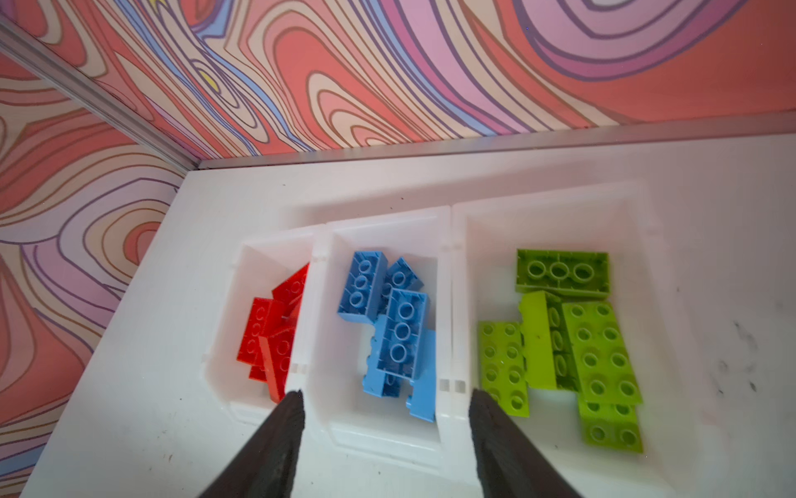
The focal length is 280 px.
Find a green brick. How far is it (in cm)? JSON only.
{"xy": [565, 274], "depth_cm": 22.3}
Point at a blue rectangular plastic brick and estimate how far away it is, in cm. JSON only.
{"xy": [360, 299], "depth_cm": 26.6}
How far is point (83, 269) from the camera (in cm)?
52.2
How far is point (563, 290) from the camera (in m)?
0.21
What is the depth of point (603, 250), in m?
0.22
